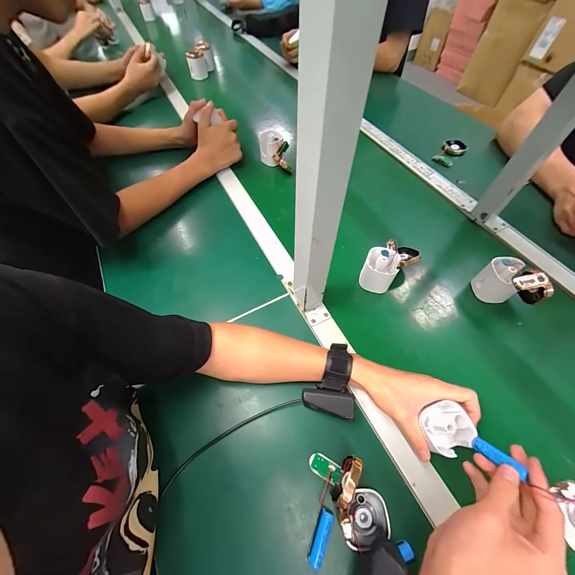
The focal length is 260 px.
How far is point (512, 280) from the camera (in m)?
0.415
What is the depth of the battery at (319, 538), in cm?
29.7
